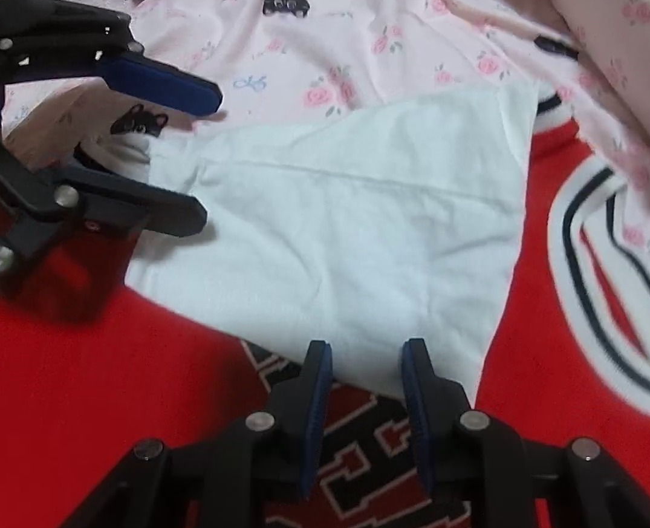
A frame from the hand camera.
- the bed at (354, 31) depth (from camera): 174 mm
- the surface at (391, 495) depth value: 97 mm
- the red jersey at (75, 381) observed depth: 113 mm
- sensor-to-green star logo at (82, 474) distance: Not in frame
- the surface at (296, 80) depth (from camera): 167 mm
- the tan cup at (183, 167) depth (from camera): Tan cup not visible
